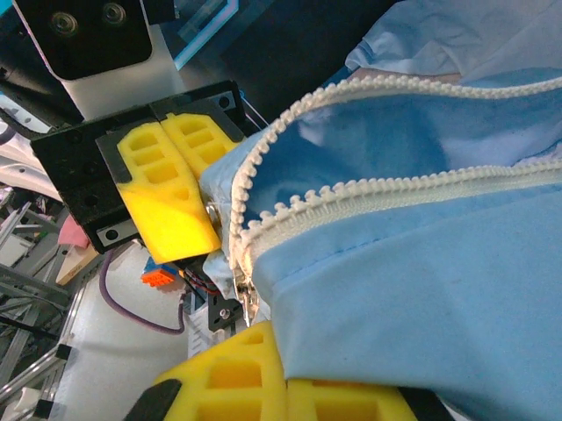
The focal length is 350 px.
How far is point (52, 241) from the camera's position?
3.542 m

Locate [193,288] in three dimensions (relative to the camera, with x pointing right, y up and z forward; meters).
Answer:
(-0.141, -0.118, 0.545)

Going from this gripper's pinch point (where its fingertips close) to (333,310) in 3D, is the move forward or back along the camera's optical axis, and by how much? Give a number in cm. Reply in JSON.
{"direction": "back", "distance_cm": 2.7}

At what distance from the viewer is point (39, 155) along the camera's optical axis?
13.9 centimetres

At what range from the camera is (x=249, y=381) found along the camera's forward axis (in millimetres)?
72

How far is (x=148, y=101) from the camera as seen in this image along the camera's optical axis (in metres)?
0.167

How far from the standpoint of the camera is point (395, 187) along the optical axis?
0.265ft

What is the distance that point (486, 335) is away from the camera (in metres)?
0.062

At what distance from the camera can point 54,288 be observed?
334.9 cm

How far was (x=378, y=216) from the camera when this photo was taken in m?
0.079

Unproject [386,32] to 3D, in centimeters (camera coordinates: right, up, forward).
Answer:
(16.8, 29.2, 55.0)

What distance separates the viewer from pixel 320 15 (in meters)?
0.612

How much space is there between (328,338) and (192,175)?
0.075 m

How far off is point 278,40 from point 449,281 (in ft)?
2.138

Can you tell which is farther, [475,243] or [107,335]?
[107,335]

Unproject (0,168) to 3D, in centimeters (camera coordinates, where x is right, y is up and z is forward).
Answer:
(-31.2, 5.0, 37.6)

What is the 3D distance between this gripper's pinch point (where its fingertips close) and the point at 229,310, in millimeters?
381

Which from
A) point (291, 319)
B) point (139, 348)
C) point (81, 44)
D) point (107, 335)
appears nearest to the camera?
point (291, 319)

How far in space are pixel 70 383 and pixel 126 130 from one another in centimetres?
71.1

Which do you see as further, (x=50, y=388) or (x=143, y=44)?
(x=50, y=388)

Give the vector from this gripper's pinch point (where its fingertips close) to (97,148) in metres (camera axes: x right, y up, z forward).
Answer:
(-0.082, 0.063, 0.056)

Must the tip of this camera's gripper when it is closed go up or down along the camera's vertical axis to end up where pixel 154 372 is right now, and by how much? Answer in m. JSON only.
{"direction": "down", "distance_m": 0.200}

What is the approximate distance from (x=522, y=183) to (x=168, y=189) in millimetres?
100

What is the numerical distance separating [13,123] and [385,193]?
0.363m

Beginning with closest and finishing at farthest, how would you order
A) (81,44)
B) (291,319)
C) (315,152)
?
(291,319) → (315,152) → (81,44)

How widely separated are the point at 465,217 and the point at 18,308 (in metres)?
4.315

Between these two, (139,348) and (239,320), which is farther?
(139,348)
